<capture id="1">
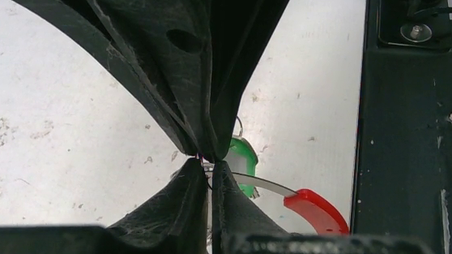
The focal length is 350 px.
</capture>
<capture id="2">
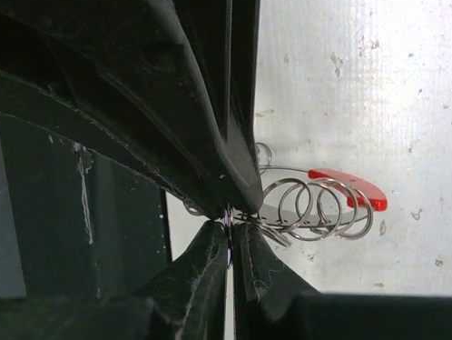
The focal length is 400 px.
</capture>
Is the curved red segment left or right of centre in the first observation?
Right
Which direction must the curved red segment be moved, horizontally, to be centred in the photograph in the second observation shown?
Left
